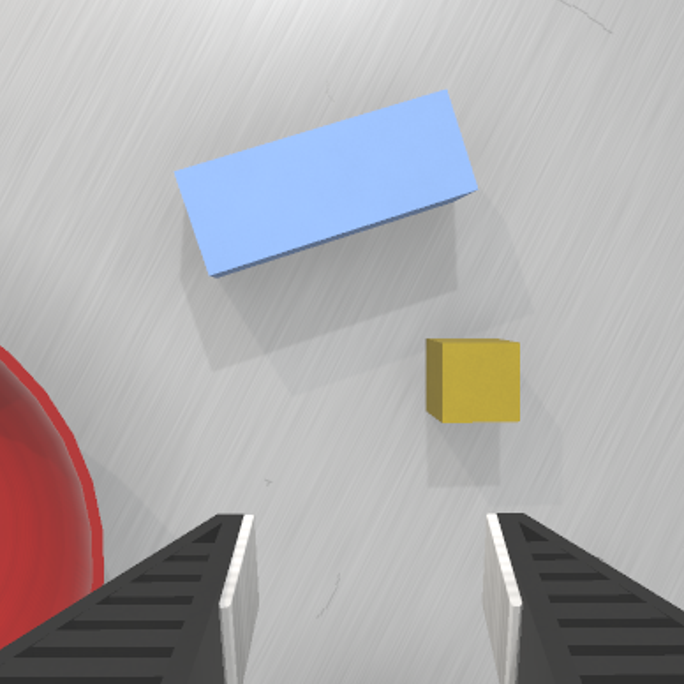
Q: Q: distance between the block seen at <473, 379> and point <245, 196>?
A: 8.7 cm
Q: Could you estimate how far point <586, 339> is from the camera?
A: 25.7 cm
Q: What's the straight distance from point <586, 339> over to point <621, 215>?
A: 4.4 cm
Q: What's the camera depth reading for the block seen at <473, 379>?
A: 22.9 cm
